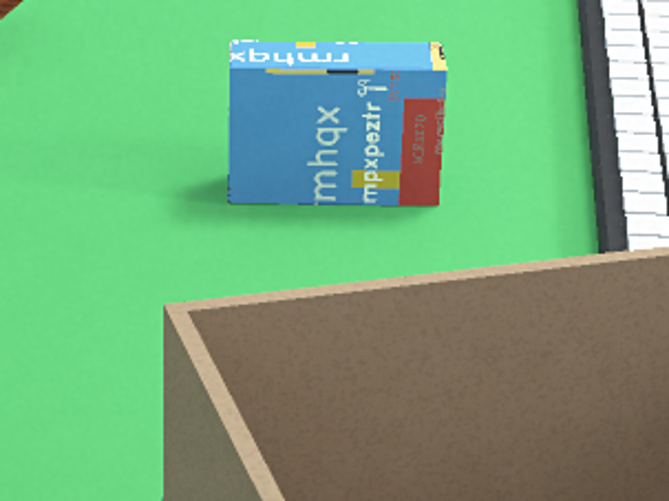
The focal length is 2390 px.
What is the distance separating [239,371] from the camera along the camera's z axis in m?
0.567

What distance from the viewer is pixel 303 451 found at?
22.95 inches

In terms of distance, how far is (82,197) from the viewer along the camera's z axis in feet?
3.235

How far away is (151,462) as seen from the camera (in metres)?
0.809

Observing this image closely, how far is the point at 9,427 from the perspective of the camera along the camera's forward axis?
0.825 m

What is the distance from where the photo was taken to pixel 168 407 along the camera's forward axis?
22.22 inches
